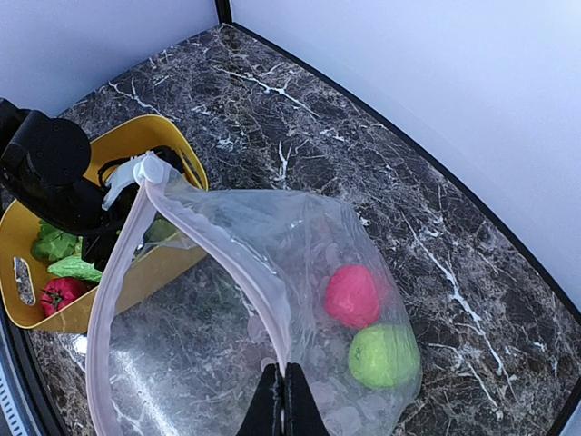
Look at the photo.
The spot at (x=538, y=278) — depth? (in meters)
0.375 meters
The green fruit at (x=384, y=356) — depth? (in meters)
0.284 meters
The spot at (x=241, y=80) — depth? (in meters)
0.591 meters
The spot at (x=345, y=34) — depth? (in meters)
0.494 meters
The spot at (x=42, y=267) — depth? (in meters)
0.380 meters
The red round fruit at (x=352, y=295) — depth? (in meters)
0.313 meters
